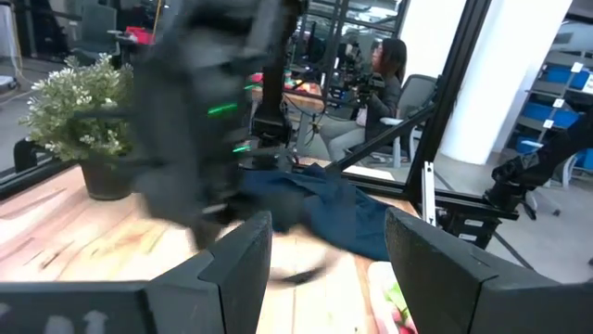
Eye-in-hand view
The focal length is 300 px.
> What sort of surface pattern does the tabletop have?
The tabletop has a pale wood-grain pattern.
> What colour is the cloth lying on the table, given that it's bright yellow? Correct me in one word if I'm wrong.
Blue
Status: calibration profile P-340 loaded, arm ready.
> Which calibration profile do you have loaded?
The loaded calibration profile is P-340.
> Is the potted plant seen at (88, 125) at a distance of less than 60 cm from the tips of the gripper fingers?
Yes.
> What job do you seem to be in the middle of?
I seem to be handling a piece of fabric on the table, perhaps to fold or move it.
